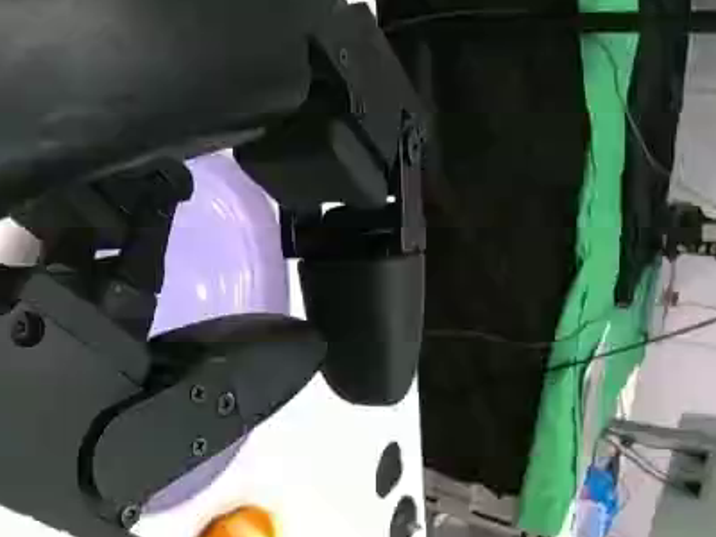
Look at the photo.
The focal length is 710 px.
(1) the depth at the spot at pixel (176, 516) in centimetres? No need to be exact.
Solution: 41
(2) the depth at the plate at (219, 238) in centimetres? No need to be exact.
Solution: 42
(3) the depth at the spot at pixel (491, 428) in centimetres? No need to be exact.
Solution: 108
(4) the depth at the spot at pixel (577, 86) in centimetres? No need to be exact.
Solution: 89
